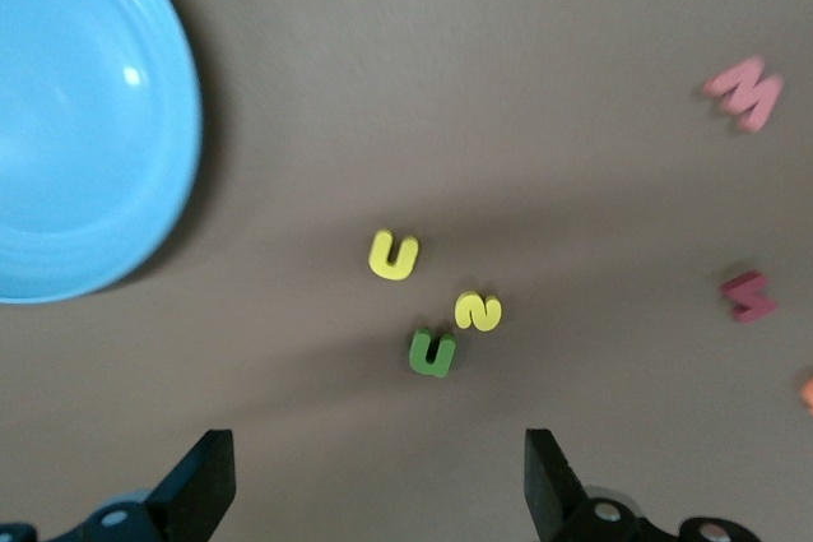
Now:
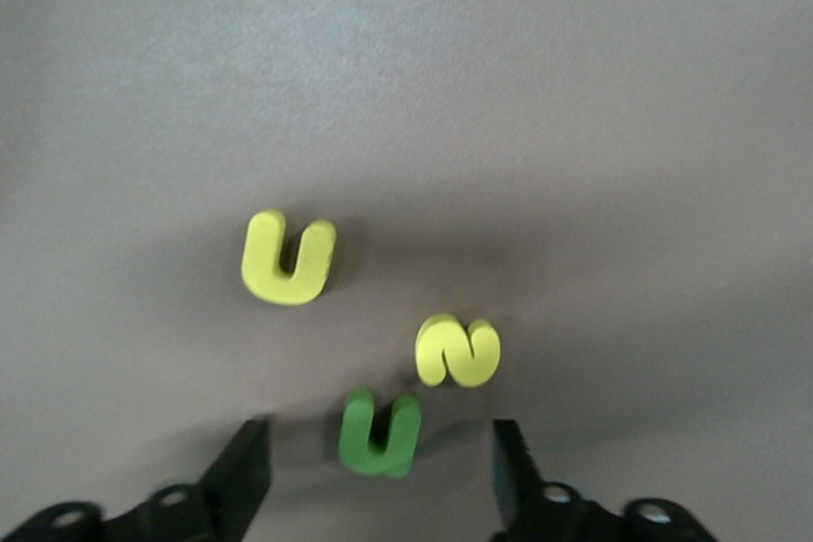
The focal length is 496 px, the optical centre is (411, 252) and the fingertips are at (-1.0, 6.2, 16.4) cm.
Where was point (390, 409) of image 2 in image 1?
[439, 339]
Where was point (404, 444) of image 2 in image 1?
[445, 360]
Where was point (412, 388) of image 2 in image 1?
[452, 330]
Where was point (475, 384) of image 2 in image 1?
[487, 330]
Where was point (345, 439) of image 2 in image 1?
[413, 353]
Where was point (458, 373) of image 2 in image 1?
[477, 323]
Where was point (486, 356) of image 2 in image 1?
[493, 315]
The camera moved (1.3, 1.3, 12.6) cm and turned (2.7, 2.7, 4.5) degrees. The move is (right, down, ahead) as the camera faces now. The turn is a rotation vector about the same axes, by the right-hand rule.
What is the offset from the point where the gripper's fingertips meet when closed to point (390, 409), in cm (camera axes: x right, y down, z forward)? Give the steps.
Match in image 1: (439, 339)
Lens distortion: small
With the camera's turn undone = (439, 339) rotated by (-2.7, -2.7, -4.5) degrees = (423, 362)
Disparity in y = 362 - 409 = -47 px
Pixels from centre = 362 - 252 = 110 px
Depth = (focal length * move down - pixels from centre * move ahead) / disparity = (496 * 1.3 - 110 * 12.6) / (-47) = (644.8 - 1386) / (-47) = -741.2 / (-47) = 15.8 cm
Right of the camera = (x - centre x) * depth / focal length = (390 - 411) * 15.8 / 496 = -0.7 cm
Down from the camera = (y - centre y) * depth / focal length = (409 - 252) * 15.8 / 496 = 5.0 cm
From the fingertips = (right, down, depth) - fingertips = (-0.7, 5.0, 15.8) - (-1.0, 6.2, 16.4) = (0.3, -1.2, -0.6) cm
Would closing now pinch that exact spot? maybe
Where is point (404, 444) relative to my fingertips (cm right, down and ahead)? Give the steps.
Match in image 1: (445, 360)
Lens distortion: small
With the camera's turn undone = (445, 360) rotated by (-2.7, -2.7, -4.5) degrees = (431, 382)
Disparity in y = 382 - 444 = -62 px
Pixels from centre = 382 - 252 = 130 px
Depth = (focal length * move down - pixels from centre * move ahead) / disparity = (496 * 1.3 - 130 * 12.6) / (-62) = (644.8 - 1638) / (-62) = -993.2 / (-62) = 16.0 cm
Right of the camera = (x - centre x) * depth / focal length = (404 - 411) * 16.0 / 496 = -0.2 cm
Down from the camera = (y - centre y) * depth / focal length = (444 - 252) * 16.0 / 496 = 6.2 cm
From the fingertips = (right, down, depth) - fingertips = (-0.2, 6.2, 16.0) - (-1.0, 6.2, 16.4) = (0.8, 0.0, -0.4) cm
Would closing now pinch that exact spot? yes
